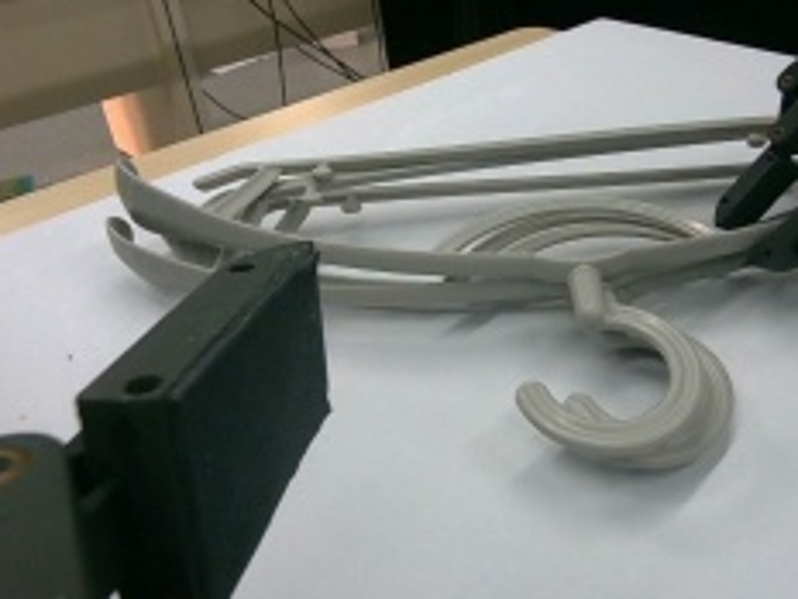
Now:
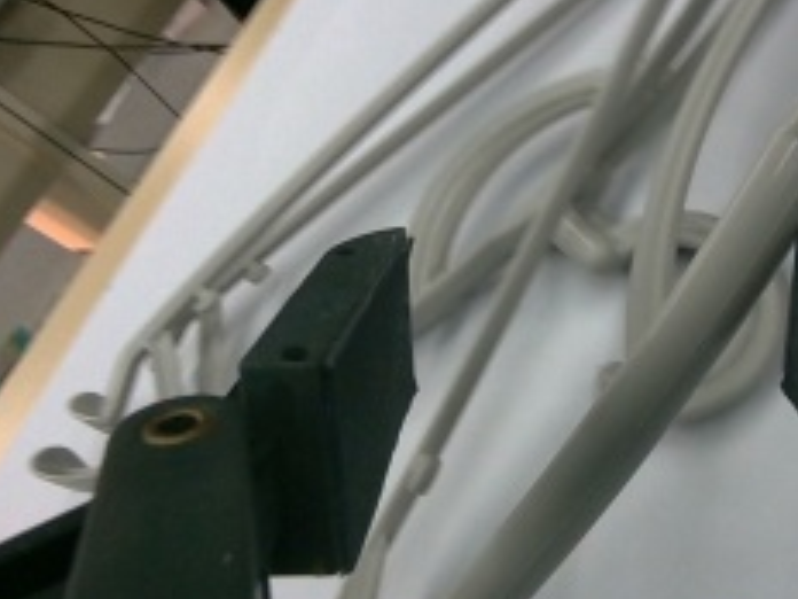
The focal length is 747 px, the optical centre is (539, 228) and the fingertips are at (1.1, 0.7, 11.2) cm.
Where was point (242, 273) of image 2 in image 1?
[338, 199]
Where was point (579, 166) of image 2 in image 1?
[621, 262]
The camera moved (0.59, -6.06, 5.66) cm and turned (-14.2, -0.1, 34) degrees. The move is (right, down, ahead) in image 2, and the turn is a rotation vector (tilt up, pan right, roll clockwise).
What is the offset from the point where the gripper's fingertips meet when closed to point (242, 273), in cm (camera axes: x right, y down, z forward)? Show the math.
Same point in image 1: (338, 199)
Lens distortion: small
With the camera's turn undone = (338, 199) rotated by (14.2, 0.1, -34) degrees = (300, 141)
Parallax in y = 141 − 273 = -132 px
Pixels from centre = 141 − 228 = -87 px
Depth = (focal length × move down − pixels from centre × move ahead) / parallax = (747 × (-6.06) − (-87) × 5.66) / (-132) = (-4526.82 − (-492.42)) / (-132) = -4034.4 / (-132) = 30.6 cm
Right of the camera = (x − centre x) × depth / focal length = (242 − 539) × 30.6 / 747 = -12.2 cm
Down from the camera = (y − centre y) × depth / focal length = (273 − 228) × 30.6 / 747 = 1.8 cm
Offset = (right, down, depth) − fingertips = (-12.2, 1.8, 30.6) − (1.1, 0.7, 11.2) = (-13.3, 1.1, 19.4) cm
Is that point where the fingertips would close? no
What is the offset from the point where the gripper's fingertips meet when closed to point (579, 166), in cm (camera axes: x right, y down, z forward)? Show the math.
Same point in image 1: (621, 262)
Lens distortion: small
With the camera's turn undone = (621, 262) rotated by (14.2, 0.1, -34) degrees = (575, 32)
Parallax in y = 32 − 166 = -134 px
Pixels from centre = 32 − 228 = -196 px
Depth = (focal length × move down − pixels from centre × move ahead) / parallax = (747 × (-6.06) − (-196) × 5.66) / (-134) = (-4526.82 − (-1109.36)) / (-134) = -3417.46 / (-134) = 25.5 cm
Right of the camera = (x − centre x) × depth / focal length = (579 − 539) × 25.5 / 747 = 1.4 cm
Down from the camera = (y − centre y) × depth / focal length = (166 − 228) × 25.5 / 747 = -2.1 cm
Offset = (right, down, depth) − fingertips = (1.4, -2.1, 25.5) − (1.1, 0.7, 11.2) = (0.3, -2.8, 14.3) cm
Is that point where the fingertips would close? no
